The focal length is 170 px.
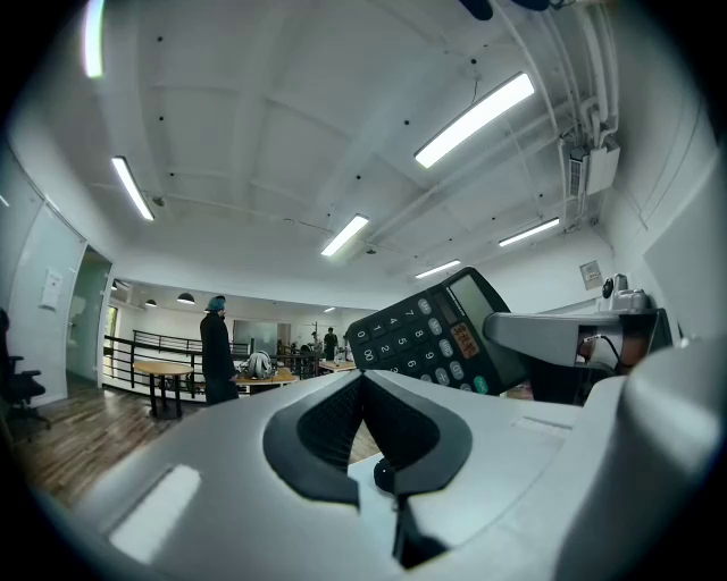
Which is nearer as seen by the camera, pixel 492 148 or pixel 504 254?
pixel 492 148

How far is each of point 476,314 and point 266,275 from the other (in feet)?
12.651

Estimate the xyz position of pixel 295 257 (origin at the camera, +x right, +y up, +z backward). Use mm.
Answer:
(-1521, 697, -3829)

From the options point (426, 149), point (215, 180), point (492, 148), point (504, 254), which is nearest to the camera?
point (426, 149)

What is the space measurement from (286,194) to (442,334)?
3.134 m

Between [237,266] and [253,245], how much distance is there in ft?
1.880

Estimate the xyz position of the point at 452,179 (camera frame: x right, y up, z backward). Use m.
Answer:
(1.363, 1.595, -2.126)

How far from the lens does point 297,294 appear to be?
3.666 m

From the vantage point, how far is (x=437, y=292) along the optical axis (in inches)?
6.42

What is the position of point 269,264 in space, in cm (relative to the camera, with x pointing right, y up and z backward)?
(-197.7, 47.4, -344.6)

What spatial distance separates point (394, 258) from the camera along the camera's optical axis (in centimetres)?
451.3

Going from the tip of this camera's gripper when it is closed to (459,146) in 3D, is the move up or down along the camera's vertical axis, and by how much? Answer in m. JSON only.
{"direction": "up", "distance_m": 1.889}

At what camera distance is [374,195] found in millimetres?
2648

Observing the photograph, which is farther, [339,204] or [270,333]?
[270,333]

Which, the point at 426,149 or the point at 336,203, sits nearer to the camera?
the point at 426,149

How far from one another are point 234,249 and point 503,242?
5227 millimetres

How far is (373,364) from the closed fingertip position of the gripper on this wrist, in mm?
51

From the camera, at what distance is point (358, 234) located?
3.632m

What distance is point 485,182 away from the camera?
2089 mm

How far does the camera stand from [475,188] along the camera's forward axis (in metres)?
2.245

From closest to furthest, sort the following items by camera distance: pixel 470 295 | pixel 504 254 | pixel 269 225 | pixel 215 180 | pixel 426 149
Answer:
1. pixel 470 295
2. pixel 426 149
3. pixel 215 180
4. pixel 269 225
5. pixel 504 254

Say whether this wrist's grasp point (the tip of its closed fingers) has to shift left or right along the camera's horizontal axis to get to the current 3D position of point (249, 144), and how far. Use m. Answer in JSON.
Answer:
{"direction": "left", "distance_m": 1.460}

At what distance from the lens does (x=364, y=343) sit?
0.550 feet

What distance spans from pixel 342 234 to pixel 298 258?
1.961 m

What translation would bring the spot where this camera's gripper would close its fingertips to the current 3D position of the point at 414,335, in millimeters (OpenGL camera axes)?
(42, 8, -43)

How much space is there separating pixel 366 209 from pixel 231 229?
287.0 cm

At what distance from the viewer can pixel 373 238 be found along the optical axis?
364.9 cm
